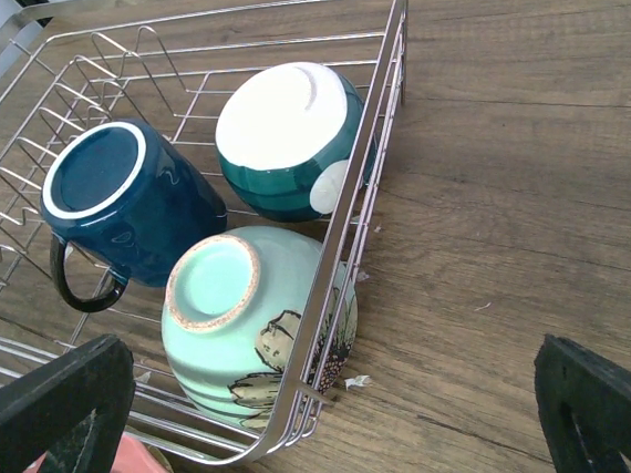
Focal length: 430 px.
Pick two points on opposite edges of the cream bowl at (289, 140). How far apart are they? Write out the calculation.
Real size ≈ 10.9 cm
Edges: (259, 214), (308, 62)
Size in pixels = sqrt((308 - 259)^2 + (214 - 62)^2) = 160 px
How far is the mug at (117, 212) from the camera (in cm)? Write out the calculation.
Real size ≈ 10.7 cm
Edges: (53, 271), (181, 155)
Size in pixels = sqrt((181 - 53)^2 + (271 - 155)^2) = 173 px
Distance = focal length * real size / size in pixels = 430 * 10.7 / 173 = 26.6 cm
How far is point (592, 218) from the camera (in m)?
0.26
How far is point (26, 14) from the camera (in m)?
0.42
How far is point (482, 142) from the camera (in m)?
0.32
